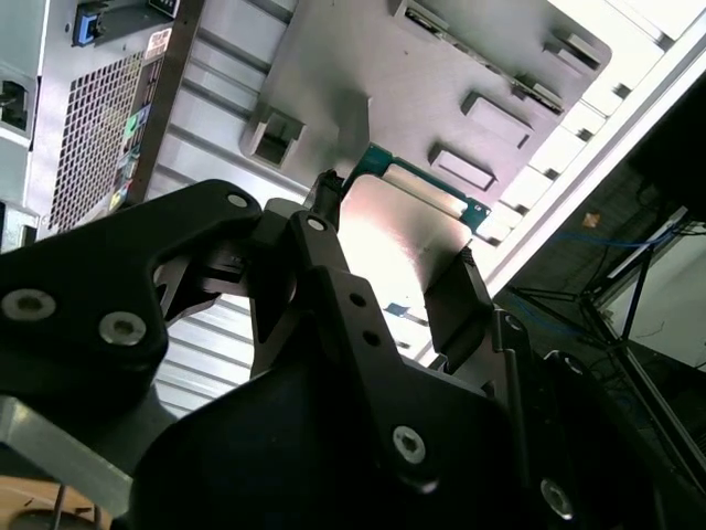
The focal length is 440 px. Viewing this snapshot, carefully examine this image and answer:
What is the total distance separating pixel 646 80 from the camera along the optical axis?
33.3 centimetres

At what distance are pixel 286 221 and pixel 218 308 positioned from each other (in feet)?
1.23

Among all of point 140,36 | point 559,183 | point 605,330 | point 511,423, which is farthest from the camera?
point 605,330

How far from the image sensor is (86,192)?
0.925 feet

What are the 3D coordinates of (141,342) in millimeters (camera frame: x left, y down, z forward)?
(31, 12, 63)

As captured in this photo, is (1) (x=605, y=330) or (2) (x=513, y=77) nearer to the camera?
(2) (x=513, y=77)

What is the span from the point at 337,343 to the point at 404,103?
0.30 metres

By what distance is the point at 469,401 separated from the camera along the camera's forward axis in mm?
87

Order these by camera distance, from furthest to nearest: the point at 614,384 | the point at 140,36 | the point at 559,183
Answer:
1. the point at 614,384
2. the point at 559,183
3. the point at 140,36

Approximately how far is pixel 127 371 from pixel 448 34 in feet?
1.01

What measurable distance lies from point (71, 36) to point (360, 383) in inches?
7.87

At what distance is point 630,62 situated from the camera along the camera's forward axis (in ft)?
1.07

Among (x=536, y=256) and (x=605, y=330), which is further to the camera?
(x=536, y=256)

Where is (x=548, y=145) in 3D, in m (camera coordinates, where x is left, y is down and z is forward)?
(-0.164, -0.098, 0.362)

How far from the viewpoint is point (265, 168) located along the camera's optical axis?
1.233 feet

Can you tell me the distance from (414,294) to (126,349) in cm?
10.9

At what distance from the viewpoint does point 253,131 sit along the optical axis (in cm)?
35.4

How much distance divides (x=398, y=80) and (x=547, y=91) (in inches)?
4.21

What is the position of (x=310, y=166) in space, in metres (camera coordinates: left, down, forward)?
(0.035, -0.081, 0.368)

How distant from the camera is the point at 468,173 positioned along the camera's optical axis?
360 mm

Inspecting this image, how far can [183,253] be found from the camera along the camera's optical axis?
0.290ft

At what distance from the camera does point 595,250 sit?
1407 millimetres

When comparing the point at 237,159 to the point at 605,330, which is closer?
the point at 237,159
